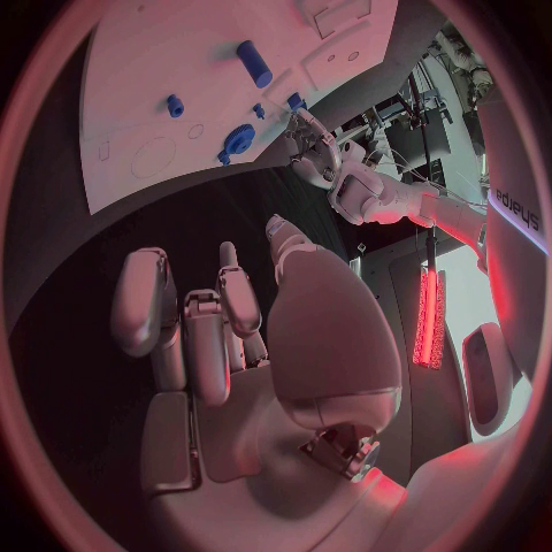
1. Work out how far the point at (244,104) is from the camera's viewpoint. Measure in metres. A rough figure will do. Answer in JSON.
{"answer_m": 0.17}
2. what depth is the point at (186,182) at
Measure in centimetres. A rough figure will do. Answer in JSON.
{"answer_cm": 29}
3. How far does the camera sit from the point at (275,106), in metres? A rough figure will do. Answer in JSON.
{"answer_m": 0.21}
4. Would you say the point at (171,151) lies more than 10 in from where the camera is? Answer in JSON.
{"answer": false}
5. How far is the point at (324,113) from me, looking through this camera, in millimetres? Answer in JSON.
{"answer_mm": 345}
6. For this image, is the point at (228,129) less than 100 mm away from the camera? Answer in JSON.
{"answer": false}
